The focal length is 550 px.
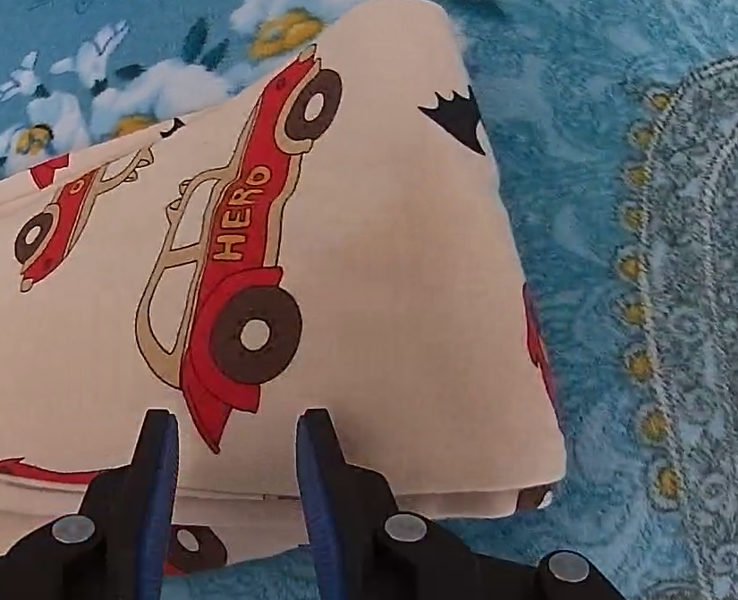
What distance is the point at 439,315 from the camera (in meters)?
0.126

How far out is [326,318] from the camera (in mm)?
132

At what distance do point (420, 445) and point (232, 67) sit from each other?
0.158m

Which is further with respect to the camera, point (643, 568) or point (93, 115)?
point (93, 115)

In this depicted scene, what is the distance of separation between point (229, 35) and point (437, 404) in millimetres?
168

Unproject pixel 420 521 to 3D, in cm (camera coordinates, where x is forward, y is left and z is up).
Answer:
(8.3, -1.0, -3.5)

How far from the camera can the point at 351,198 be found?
5.39 inches

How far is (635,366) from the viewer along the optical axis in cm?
14.2

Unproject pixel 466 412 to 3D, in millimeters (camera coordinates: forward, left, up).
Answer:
(121, -23, -25)

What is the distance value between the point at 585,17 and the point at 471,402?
141 mm

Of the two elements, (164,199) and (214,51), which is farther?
(214,51)

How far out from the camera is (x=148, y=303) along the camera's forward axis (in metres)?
0.152

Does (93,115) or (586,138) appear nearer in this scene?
(586,138)

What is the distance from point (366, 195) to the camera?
136 mm

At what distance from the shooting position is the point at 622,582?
0.127 m

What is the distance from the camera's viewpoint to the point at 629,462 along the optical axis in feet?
0.448

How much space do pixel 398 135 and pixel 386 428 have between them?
0.236 ft
